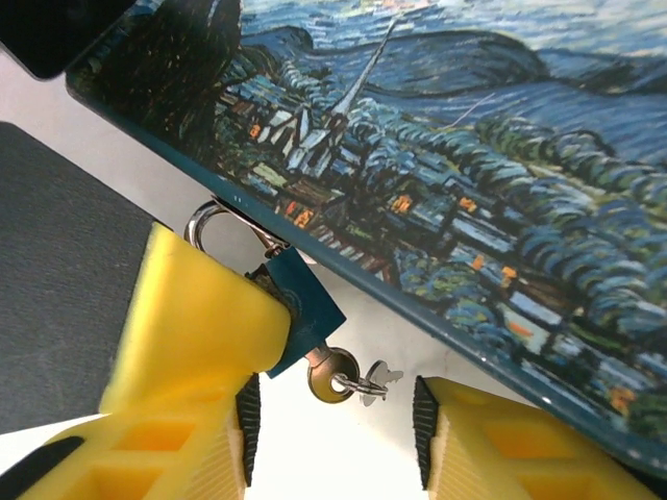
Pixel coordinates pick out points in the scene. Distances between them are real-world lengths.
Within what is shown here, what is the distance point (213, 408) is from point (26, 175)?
5.3 cm

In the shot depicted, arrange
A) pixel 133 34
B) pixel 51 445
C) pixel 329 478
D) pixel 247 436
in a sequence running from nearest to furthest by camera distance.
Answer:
pixel 51 445
pixel 247 436
pixel 133 34
pixel 329 478

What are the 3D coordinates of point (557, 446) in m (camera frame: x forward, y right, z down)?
(0.063, 0.035, 0.031)

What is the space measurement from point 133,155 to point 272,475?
0.546ft

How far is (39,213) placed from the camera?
0.07m

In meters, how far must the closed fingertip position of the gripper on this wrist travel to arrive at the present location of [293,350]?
0.02

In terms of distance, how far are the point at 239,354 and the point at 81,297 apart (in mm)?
33

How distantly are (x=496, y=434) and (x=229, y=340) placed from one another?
54 millimetres

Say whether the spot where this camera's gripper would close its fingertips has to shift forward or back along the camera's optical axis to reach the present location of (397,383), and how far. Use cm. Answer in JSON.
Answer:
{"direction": "forward", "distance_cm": 5.3}

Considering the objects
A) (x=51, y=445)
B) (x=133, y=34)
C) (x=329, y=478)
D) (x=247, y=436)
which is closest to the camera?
(x=51, y=445)

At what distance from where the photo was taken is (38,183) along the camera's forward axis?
7.1cm

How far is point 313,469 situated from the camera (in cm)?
14.8

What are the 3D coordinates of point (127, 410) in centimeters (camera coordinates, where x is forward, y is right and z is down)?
(7.2, -3.6, 2.8)

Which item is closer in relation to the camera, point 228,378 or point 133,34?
point 228,378

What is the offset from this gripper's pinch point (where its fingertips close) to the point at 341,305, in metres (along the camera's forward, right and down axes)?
(0.065, 0.002, -0.012)

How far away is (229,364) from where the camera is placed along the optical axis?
0.284 ft

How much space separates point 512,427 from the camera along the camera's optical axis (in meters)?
0.07

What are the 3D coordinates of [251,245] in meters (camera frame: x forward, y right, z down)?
(0.177, -0.034, -0.002)

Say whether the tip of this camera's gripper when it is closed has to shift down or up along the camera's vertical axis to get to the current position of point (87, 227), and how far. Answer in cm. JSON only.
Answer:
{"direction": "up", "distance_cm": 3.8}

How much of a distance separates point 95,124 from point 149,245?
0.19 meters

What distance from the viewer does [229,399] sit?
7.7 centimetres

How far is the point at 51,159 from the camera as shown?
0.07 meters

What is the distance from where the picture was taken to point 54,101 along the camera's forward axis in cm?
24.1

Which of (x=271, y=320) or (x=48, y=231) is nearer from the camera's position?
(x=48, y=231)

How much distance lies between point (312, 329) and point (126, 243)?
0.05m

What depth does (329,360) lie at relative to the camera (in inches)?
4.28

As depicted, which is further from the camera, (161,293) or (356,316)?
(356,316)
